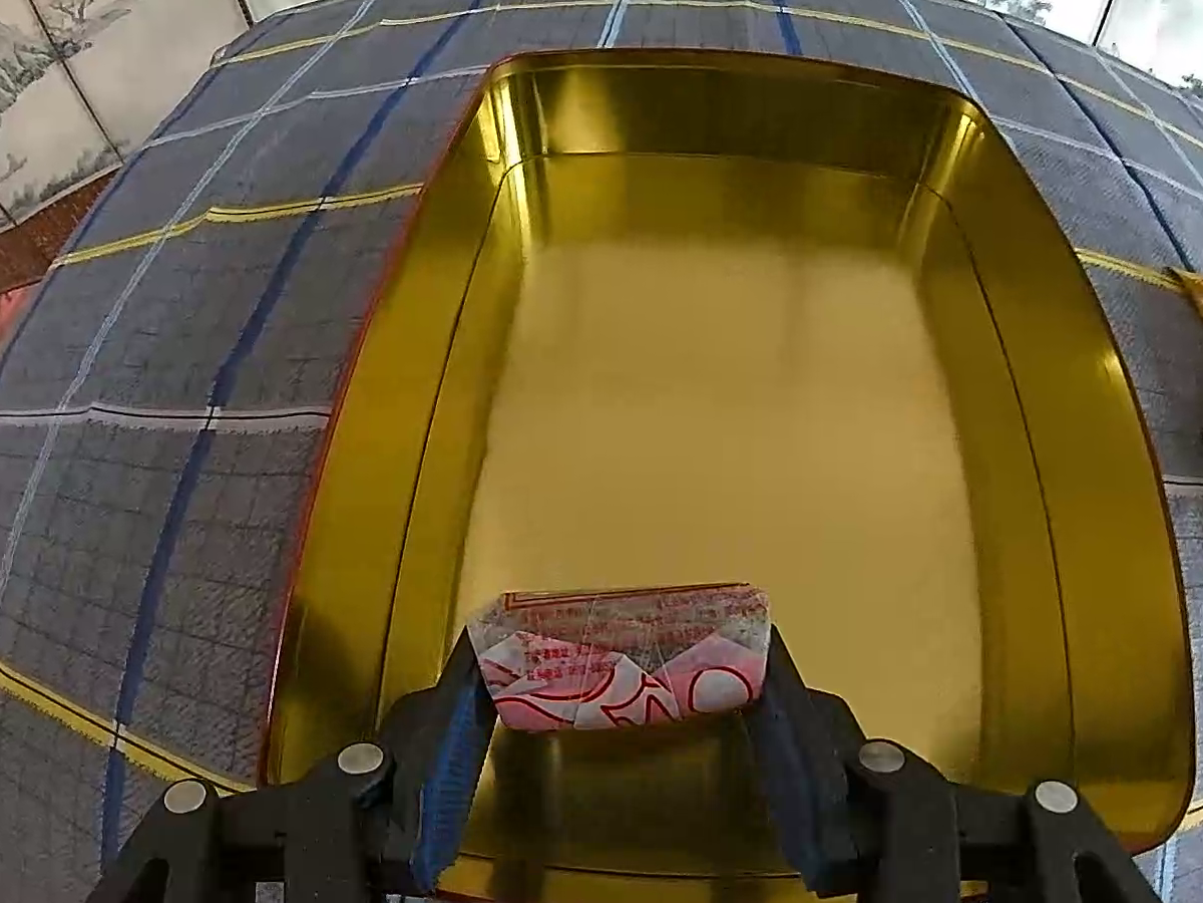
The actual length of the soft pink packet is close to 0.048 m.
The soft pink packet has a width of 0.023 m.
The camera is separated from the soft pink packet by 0.098 m.
